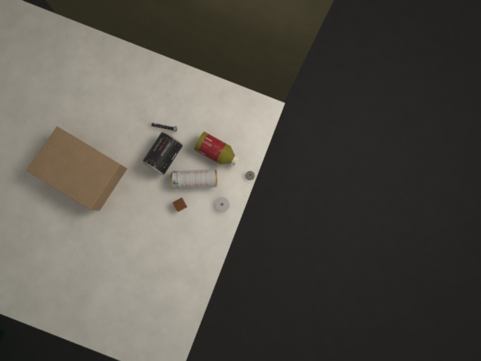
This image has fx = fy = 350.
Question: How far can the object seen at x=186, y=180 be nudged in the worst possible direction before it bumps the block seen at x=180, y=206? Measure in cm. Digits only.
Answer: 2.7

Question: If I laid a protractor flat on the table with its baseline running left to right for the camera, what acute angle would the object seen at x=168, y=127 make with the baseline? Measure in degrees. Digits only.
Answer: 11

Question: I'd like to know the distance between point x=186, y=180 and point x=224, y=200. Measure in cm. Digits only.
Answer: 13.0

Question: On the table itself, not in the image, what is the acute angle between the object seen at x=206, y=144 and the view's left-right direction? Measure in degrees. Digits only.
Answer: 29

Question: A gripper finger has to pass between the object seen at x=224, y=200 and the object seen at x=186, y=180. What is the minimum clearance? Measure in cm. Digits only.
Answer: 3.2

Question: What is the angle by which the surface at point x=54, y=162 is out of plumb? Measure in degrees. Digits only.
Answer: 90

